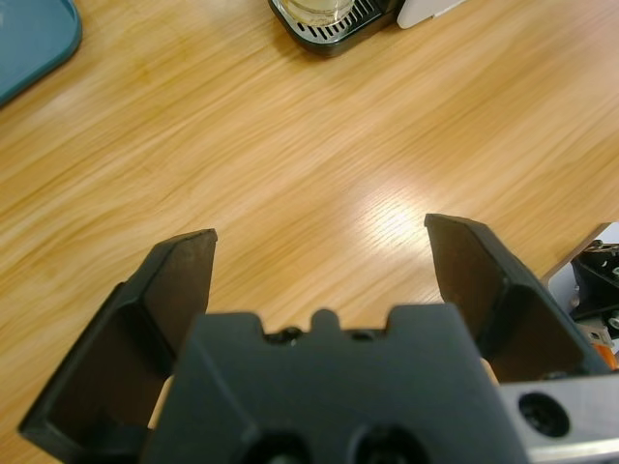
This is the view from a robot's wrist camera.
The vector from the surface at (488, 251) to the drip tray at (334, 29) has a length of 0.238 metres.
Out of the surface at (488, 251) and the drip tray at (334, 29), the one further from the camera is the drip tray at (334, 29).
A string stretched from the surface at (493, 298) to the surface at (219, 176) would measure 0.225 metres.
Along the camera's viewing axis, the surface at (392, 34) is 0.265 metres out.
